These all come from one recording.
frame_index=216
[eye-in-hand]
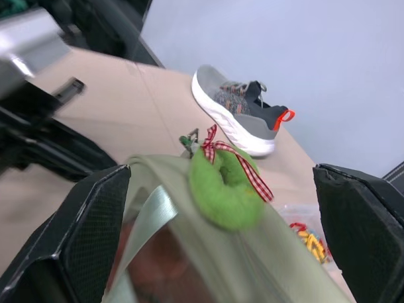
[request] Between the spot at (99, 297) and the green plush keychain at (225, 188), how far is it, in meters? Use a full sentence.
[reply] The green plush keychain at (225, 188) and the spot at (99, 297) sit about 0.113 m from each other.
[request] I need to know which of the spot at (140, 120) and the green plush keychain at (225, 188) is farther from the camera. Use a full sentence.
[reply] Comparing the spot at (140, 120) with the green plush keychain at (225, 188), the object at greater depth is the spot at (140, 120).
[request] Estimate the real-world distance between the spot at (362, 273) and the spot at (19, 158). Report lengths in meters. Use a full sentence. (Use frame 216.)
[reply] The distance of the spot at (362, 273) from the spot at (19, 158) is about 0.197 m.
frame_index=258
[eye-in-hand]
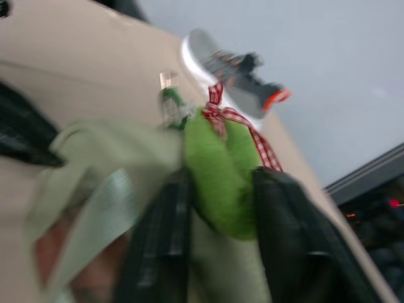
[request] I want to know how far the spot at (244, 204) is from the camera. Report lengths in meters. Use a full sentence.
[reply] Seen from the camera, the spot at (244, 204) lies at a depth of 0.086 m.
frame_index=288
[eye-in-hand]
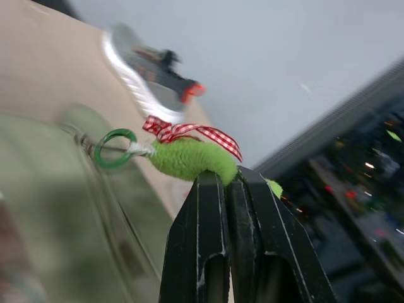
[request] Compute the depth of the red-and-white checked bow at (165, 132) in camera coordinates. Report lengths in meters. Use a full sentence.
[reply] The range from the camera to the red-and-white checked bow at (165, 132) is 0.111 m.
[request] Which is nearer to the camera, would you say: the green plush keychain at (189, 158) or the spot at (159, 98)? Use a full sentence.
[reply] From the camera's viewpoint, the closer of the green plush keychain at (189, 158) and the spot at (159, 98) is the green plush keychain at (189, 158).
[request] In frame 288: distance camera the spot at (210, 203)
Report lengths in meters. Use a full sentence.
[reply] The distance between the lens and the spot at (210, 203) is 0.068 m.
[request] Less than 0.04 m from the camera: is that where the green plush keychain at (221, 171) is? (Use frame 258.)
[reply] Nope.
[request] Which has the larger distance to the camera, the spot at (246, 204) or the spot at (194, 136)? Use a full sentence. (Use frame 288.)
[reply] Of the spot at (246, 204) and the spot at (194, 136), the one with the larger depth is the spot at (194, 136).
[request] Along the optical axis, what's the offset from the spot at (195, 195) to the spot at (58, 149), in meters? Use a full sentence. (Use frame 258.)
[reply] The depth of the spot at (58, 149) exceeds that of the spot at (195, 195) by 0.049 m.
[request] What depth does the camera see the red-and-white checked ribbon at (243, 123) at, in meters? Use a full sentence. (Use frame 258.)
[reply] In camera coordinates, the red-and-white checked ribbon at (243, 123) has a depth of 0.133 m.
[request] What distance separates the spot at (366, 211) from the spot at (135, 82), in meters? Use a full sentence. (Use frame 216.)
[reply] The direct distance between the spot at (366, 211) and the spot at (135, 82) works out to 0.511 m.
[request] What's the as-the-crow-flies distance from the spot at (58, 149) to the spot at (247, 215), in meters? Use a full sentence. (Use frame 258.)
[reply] The distance separating the spot at (58, 149) and the spot at (247, 215) is roughly 0.115 m.
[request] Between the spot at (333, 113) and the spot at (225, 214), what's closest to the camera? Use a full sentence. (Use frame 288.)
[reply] In the depth comparison of the spot at (333, 113) and the spot at (225, 214), the closer one is the spot at (225, 214).
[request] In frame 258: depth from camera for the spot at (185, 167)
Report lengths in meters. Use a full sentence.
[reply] The camera sees the spot at (185, 167) at a depth of 0.098 m.
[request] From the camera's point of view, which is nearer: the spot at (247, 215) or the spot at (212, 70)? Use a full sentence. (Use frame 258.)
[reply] Between the spot at (247, 215) and the spot at (212, 70), the lens is nearest to the spot at (247, 215).
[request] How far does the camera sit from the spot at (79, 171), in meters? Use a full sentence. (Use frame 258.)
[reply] Relative to the camera, the spot at (79, 171) sits at a depth of 0.133 m.
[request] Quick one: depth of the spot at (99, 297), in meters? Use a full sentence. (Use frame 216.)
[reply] From where the picture was taken, the spot at (99, 297) is about 0.071 m away.
